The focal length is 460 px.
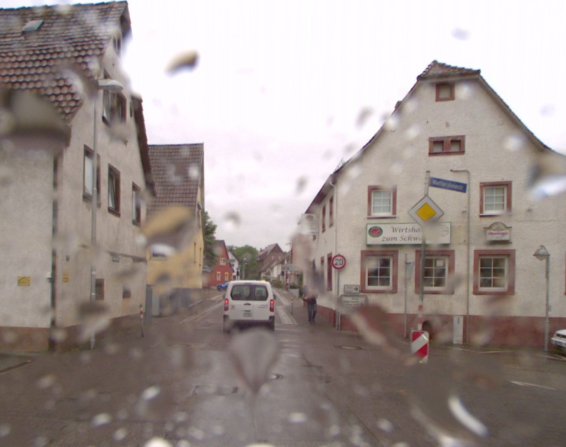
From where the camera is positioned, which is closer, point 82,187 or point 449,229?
point 82,187

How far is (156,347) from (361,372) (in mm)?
5640

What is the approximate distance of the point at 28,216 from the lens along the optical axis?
990 centimetres

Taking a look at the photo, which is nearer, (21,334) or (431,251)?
(21,334)

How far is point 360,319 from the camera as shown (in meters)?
7.56

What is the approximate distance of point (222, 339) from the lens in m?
13.4

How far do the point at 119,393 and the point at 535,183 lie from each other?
1638 centimetres

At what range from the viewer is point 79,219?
10747 millimetres

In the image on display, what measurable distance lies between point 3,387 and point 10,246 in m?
4.55

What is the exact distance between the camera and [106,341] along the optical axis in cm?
1145

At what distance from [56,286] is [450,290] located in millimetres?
13681

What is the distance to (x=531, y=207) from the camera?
680 inches

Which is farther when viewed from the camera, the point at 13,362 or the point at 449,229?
the point at 449,229

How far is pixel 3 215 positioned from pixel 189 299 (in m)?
16.2

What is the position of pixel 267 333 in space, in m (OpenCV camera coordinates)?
(-0.59, 3.74, 15.28)

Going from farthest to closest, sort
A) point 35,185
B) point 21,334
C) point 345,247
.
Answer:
1. point 35,185
2. point 21,334
3. point 345,247

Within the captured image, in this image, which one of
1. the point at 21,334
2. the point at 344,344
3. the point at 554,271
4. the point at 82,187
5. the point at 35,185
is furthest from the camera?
the point at 554,271

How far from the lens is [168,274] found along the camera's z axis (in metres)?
25.5

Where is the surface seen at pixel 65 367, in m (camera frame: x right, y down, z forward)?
(-4.13, 2.66, 7.91)

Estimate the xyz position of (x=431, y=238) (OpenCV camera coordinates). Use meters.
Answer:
(5.38, 0.66, 17.66)

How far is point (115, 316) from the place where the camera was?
43.2ft

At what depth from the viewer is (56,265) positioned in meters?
9.72

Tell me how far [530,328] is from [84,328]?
1506 centimetres
